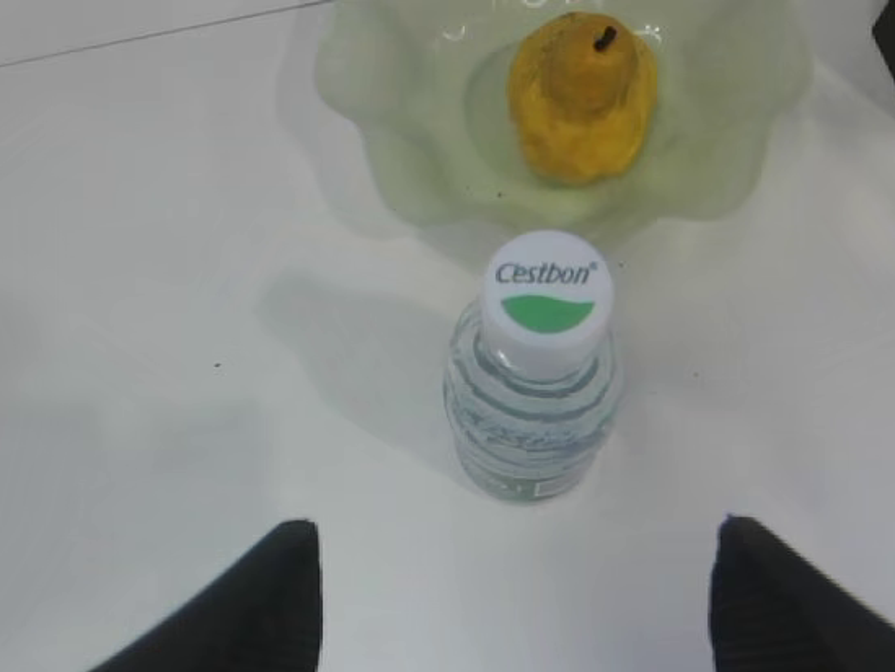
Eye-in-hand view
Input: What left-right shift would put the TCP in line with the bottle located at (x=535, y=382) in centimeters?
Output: 0.6 cm to the right
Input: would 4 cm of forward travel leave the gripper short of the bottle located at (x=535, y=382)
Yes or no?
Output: Yes
